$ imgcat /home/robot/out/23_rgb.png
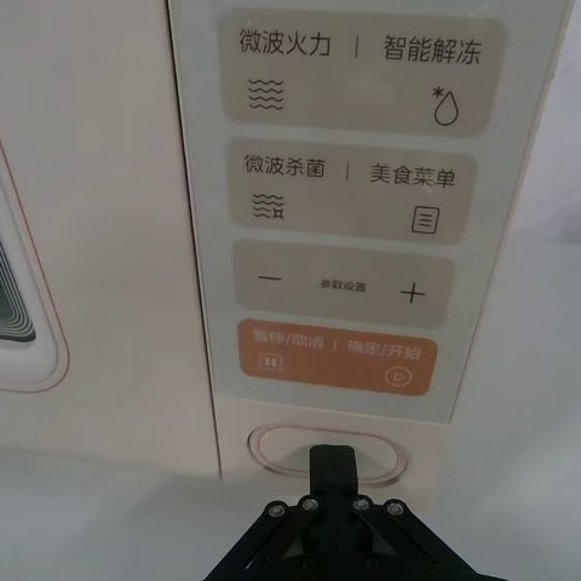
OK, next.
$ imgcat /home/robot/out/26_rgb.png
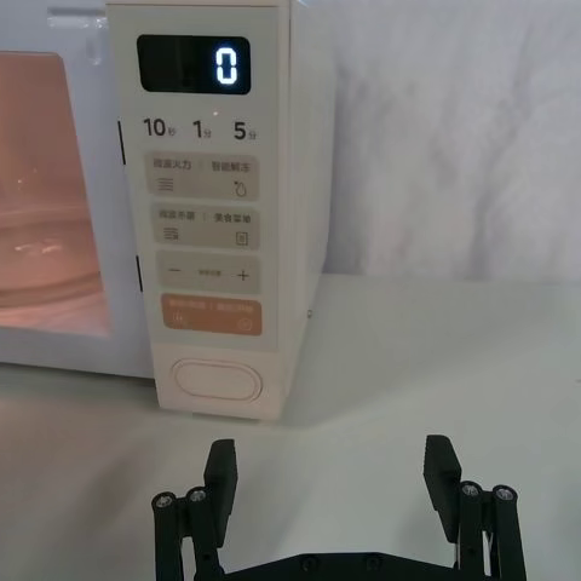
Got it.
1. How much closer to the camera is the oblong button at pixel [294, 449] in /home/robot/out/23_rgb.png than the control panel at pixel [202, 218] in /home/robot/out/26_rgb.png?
77 mm
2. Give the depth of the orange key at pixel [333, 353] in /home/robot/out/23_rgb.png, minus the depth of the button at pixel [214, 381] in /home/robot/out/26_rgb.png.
-152 mm
